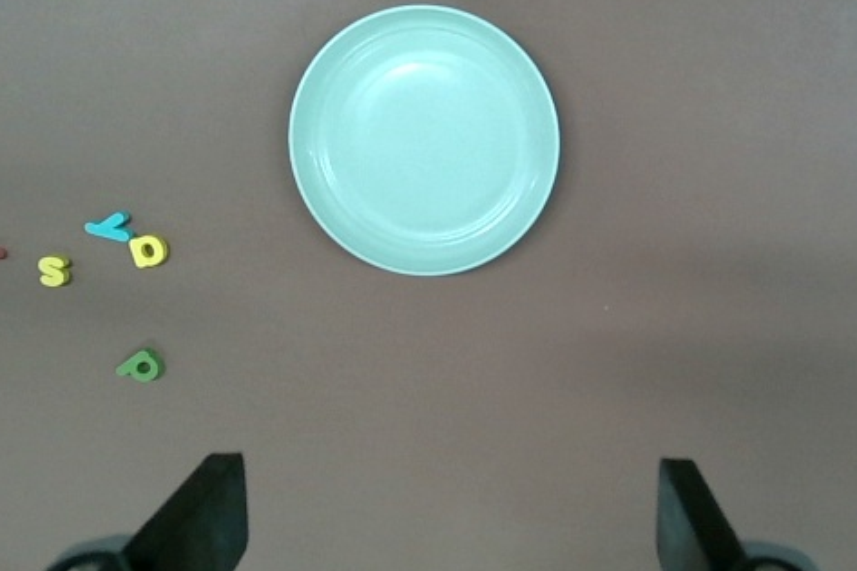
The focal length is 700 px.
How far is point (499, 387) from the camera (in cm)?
58.0
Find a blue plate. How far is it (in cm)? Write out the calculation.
Pixel: (424, 133)
Opposite edges: (288, 140), (558, 140)
Apparent size = 558 - 288 = 270 px
Real size ≈ 19.9 cm
Depth = focal length · real size / apparent size = 700 · 19.9 / 270 = 51.6 cm
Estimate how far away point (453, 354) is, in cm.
57.5
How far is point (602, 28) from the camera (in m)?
0.524
